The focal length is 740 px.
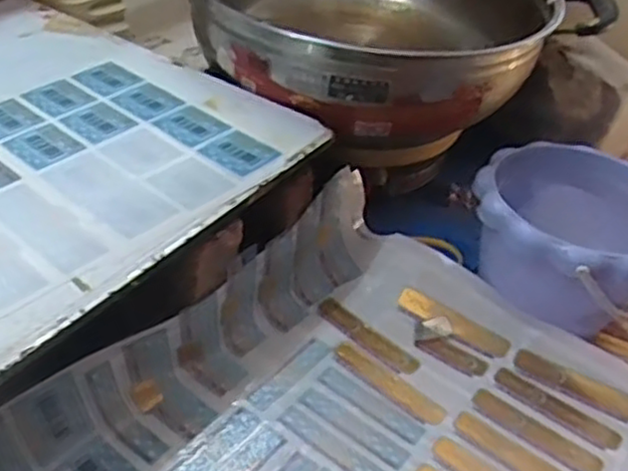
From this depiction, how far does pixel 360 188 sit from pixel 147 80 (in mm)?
208

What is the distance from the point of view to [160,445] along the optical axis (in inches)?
19.42

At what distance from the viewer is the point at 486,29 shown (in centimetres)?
75.0

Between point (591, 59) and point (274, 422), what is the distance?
0.460 metres

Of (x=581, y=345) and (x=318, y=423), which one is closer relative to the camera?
(x=318, y=423)

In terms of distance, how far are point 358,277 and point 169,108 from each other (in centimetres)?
21.6

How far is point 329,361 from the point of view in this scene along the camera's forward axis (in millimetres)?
574

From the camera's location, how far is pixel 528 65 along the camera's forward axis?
63.7 centimetres

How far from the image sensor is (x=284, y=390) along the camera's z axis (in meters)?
0.548

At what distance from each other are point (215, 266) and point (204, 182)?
0.058m

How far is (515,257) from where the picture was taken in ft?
1.894

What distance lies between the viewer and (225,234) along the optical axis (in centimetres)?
49.5

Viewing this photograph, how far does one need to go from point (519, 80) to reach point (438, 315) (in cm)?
20.6

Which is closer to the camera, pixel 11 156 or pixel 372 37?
pixel 11 156

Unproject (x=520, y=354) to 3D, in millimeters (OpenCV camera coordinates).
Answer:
(162, 94, 604)

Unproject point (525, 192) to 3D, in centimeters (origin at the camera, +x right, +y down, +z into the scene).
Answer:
(19.5, -4.0, 70.3)

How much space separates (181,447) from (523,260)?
11.21 inches

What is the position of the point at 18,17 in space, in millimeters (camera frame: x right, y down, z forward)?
(-282, -208, 683)

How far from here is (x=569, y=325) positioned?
593 mm

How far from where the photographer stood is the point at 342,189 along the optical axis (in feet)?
2.112

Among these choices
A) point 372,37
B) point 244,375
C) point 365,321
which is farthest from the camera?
point 372,37

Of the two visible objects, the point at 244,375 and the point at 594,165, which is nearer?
the point at 244,375

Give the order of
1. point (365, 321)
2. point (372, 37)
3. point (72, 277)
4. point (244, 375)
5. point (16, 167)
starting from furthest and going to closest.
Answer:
point (372, 37), point (365, 321), point (244, 375), point (16, 167), point (72, 277)
